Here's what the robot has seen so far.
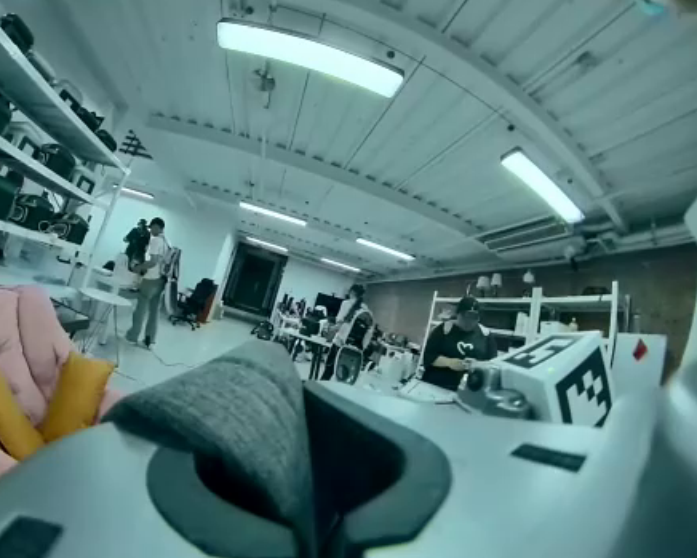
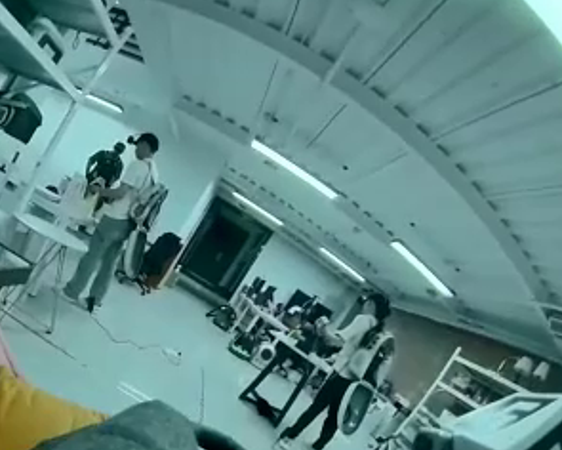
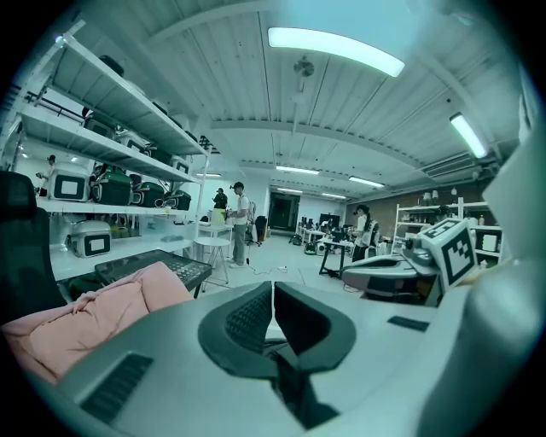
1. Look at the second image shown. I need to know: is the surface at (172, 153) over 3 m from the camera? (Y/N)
Y
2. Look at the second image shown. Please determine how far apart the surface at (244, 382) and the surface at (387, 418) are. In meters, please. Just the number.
2.61
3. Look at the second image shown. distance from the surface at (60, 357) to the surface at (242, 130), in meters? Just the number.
3.91
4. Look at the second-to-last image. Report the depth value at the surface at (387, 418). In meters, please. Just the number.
4.00
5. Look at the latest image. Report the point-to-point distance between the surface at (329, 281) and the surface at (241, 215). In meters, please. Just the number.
2.22
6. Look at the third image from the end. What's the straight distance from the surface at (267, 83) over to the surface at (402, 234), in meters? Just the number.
3.82
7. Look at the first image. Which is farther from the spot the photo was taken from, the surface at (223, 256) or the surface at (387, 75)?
surface at (223, 256)
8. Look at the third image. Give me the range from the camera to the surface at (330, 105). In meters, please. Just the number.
1.56
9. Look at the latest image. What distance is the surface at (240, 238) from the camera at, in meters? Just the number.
2.55
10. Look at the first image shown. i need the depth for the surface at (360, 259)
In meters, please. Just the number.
5.48
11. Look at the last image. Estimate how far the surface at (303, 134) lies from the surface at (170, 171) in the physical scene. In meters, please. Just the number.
2.27
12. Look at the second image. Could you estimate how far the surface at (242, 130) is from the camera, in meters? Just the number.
4.43
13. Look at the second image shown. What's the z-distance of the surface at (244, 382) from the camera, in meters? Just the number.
3.15
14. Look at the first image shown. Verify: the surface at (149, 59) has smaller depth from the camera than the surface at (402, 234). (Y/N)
Y
